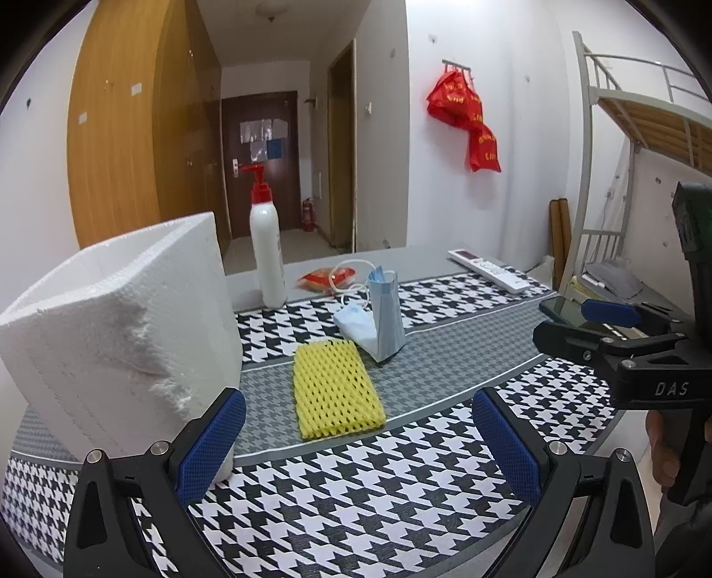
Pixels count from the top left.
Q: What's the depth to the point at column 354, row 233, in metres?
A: 2.186 metres
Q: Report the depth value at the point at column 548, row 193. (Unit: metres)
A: 1.632 metres
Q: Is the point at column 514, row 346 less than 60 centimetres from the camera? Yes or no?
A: Yes
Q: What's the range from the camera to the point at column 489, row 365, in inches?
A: 10.7 inches
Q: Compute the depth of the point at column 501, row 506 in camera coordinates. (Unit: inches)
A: 5.4 inches
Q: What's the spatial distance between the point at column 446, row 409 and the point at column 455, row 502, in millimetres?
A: 90 millimetres
